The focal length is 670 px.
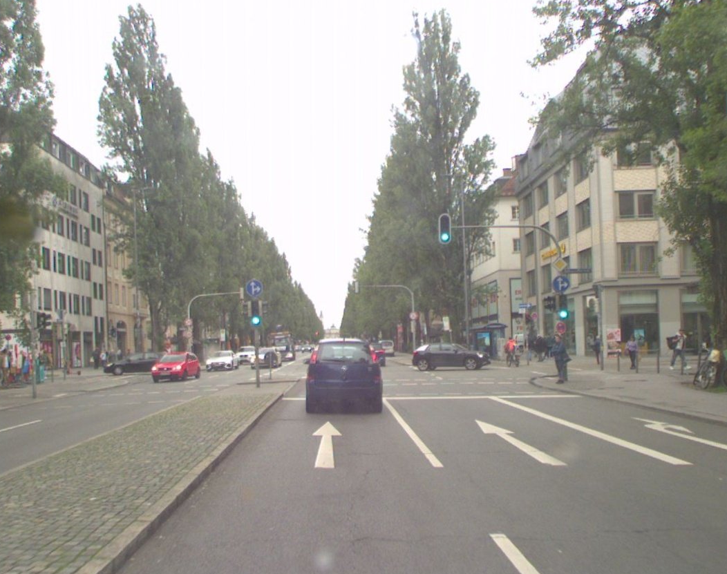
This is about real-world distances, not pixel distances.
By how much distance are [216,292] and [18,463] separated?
2459 inches

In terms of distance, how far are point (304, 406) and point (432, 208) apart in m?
50.6

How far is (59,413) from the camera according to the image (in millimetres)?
16938

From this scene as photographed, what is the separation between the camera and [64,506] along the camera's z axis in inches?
217

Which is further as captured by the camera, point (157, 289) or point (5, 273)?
point (157, 289)

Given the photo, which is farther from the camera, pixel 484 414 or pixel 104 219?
pixel 104 219

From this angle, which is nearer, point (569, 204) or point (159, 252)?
point (569, 204)

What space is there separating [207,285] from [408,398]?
5351cm

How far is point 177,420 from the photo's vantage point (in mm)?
12141

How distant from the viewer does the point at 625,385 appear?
68.3 feet

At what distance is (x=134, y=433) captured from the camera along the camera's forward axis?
34.6 feet

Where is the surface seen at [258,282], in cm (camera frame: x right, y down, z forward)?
(-387, -14, 2427)

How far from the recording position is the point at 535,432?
11051mm

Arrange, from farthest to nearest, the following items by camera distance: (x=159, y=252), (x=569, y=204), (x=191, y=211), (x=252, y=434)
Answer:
(x=191, y=211)
(x=159, y=252)
(x=569, y=204)
(x=252, y=434)

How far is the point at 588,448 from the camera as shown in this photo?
31.1 feet

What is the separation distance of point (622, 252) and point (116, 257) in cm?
5159

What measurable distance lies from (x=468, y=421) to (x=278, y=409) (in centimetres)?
428

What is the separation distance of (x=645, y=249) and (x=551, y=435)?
1689 inches

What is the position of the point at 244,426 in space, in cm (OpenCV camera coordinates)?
(-204, 234, 1113)

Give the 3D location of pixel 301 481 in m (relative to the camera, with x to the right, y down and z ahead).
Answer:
(-0.70, 2.13, 7.24)

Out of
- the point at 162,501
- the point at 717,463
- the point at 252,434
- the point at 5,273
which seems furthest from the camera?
the point at 5,273

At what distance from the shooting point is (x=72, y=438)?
11280 millimetres

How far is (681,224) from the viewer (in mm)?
19567
